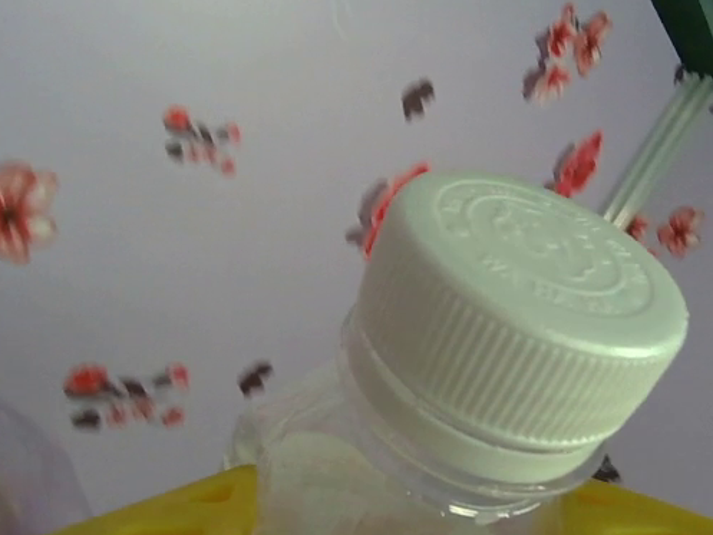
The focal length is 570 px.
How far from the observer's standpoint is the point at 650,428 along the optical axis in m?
0.72

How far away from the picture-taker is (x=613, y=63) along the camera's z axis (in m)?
0.69

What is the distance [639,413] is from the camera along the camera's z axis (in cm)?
73.1

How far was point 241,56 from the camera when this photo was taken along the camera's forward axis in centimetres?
44.5

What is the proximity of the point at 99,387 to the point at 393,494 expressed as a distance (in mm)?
485

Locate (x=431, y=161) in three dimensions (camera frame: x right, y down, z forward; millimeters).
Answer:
(80, -112, 598)

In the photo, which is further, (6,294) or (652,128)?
(652,128)

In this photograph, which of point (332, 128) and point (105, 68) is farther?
point (332, 128)

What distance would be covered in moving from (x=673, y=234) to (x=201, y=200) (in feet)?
2.10

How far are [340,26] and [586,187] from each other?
0.45 metres

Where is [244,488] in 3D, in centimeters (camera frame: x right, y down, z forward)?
(-1.6, 3.2, 8.1)

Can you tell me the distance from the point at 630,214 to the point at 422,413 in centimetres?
83.6

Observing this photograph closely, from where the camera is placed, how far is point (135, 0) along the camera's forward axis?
0.39m

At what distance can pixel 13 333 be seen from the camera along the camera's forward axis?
17.40 inches

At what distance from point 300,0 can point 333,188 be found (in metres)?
0.17

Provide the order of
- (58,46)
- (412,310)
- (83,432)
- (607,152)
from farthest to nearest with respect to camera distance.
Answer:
(607,152)
(83,432)
(58,46)
(412,310)

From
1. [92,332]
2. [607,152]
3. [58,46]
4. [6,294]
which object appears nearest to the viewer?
[58,46]

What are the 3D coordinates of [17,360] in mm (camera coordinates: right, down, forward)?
(-263, 73, 453)

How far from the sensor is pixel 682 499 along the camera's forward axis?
0.67 meters

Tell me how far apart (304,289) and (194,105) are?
0.21 meters

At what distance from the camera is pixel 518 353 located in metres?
0.06

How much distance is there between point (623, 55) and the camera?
0.69 m

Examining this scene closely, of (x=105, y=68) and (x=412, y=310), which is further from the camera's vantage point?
(x=105, y=68)
